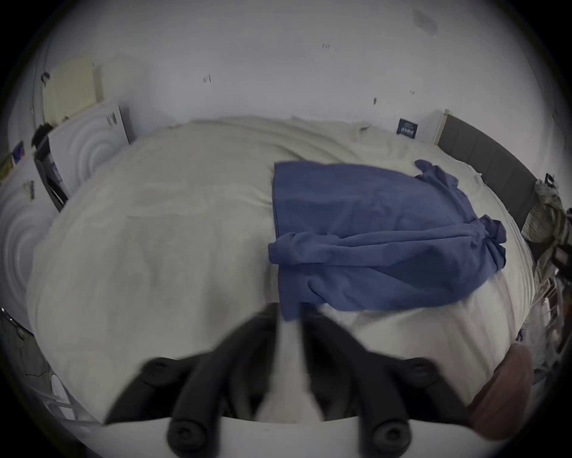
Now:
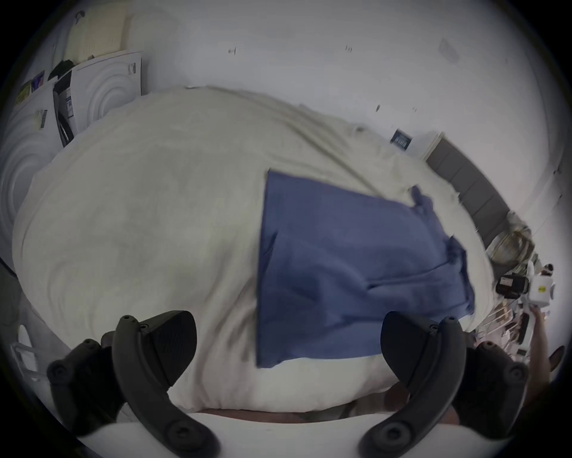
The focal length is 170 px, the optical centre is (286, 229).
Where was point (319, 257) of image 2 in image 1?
moved
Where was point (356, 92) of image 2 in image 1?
[347, 89]
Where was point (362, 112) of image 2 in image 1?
[360, 109]
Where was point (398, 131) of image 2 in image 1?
[401, 119]
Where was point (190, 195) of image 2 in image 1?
[165, 289]
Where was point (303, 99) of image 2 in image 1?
[294, 111]
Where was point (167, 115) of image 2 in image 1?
[145, 167]
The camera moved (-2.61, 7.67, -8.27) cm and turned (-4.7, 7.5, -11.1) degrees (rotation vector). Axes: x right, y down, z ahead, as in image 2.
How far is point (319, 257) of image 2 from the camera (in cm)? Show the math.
Same point in image 1: it moved, so can't triangulate
Depth: about 20.6 cm
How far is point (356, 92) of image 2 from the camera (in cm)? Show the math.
Same point in image 1: (347, 89)
Lens distortion: too large to triangulate
Depth: about 78.2 cm
